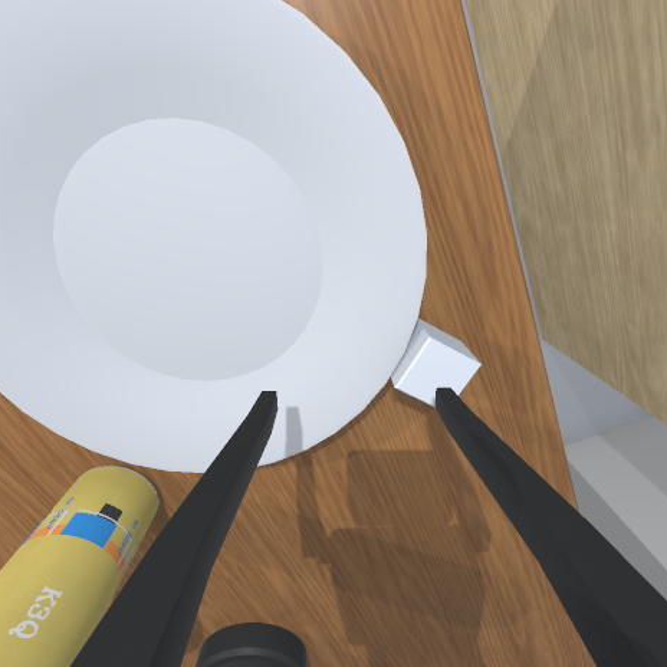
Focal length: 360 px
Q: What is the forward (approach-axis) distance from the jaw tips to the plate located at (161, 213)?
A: Around 41 millimetres.
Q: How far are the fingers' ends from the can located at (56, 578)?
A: Around 159 millimetres.
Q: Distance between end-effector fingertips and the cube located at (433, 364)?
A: Around 45 millimetres.
